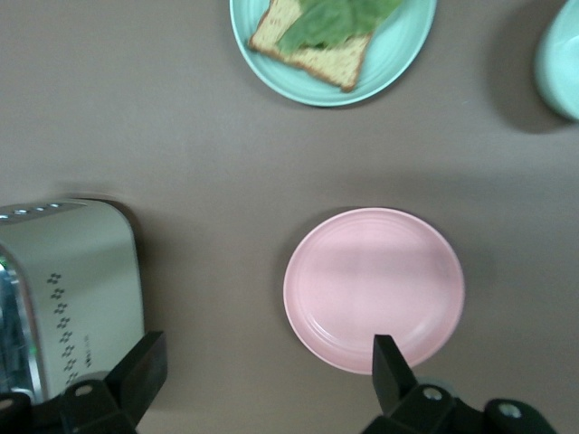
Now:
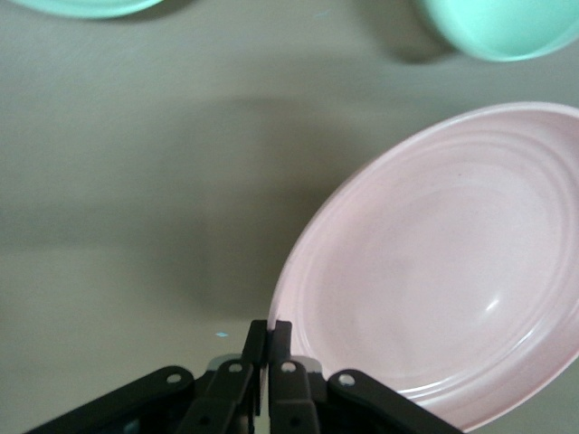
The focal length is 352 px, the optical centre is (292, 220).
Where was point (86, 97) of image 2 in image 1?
[307, 152]
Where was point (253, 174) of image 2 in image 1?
[409, 209]
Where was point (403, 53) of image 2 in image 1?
[529, 126]
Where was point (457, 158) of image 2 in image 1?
out of view
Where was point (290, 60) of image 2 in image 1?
[443, 131]
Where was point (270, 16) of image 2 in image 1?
[432, 104]
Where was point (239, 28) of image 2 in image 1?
[410, 111]
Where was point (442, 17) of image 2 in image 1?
[563, 100]
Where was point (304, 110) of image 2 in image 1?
[451, 165]
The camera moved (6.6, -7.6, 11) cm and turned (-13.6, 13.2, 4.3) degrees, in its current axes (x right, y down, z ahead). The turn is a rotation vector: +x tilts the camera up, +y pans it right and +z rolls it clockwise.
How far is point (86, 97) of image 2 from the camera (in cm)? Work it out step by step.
Match in image 1: (307, 152)
Lens distortion: small
Without the rotation = (307, 152) rotated by (13.6, -13.2, -4.3) degrees = (214, 59)
Shift in x = 214 - 86 = 128 px
Pixels from centre = 214 - 292 = -78 px
Depth = (focal length * move right - pixels from centre * move ahead) / shift = (352 * 6.6 - (-78) * 11) / 128 = (2323.2 - (-858)) / 128 = 3181.2 / 128 = 24.9 cm
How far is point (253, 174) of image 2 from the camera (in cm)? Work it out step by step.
Match in image 1: (409, 209)
Lens distortion: small
Without the rotation = (409, 209) rotated by (13.6, -13.2, -4.3) degrees = (322, 120)
Shift in x = 322 - 253 = 69 px
Pixels from centre = 322 - 292 = 30 px
Depth = (focal length * move right - pixels from centre * move ahead) / shift = (352 * 6.6 - 30 * 11) / 69 = (2323.2 - 330) / 69 = 1993.2 / 69 = 28.9 cm
